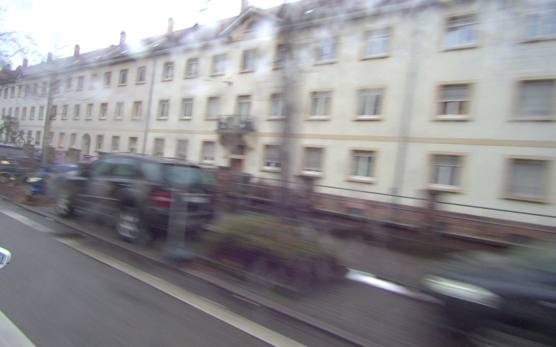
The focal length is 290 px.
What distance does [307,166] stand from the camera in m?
16.0

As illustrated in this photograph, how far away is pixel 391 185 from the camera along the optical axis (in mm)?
13513

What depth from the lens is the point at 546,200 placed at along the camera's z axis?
10616 millimetres

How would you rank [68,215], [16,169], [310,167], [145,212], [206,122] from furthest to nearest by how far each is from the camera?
[206,122] > [310,167] > [16,169] > [68,215] > [145,212]

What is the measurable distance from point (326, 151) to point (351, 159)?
1397 mm

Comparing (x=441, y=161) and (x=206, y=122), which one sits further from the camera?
(x=206, y=122)

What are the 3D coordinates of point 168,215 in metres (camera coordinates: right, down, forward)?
(-2.17, 0.64, 5.58)

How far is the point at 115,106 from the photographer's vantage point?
86.5 feet

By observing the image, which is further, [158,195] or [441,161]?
[441,161]

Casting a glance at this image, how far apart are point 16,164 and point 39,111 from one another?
32.4 meters

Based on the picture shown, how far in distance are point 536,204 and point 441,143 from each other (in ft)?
13.0

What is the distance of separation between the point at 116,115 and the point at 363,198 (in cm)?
2372

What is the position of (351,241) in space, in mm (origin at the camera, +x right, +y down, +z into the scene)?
(2018, 1610, 8001)

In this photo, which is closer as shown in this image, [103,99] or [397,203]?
[397,203]

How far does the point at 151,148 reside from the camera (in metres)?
23.2

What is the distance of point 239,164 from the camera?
18702mm

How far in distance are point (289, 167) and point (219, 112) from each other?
1592 centimetres

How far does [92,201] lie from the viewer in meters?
6.57

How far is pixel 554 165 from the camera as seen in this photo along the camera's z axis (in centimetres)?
1057

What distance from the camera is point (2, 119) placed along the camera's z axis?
42.4 metres

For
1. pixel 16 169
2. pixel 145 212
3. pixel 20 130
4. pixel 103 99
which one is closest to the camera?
pixel 145 212

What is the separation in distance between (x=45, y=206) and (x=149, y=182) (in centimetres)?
539

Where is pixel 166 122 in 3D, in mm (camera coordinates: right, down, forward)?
(-8794, -4405, 22347)
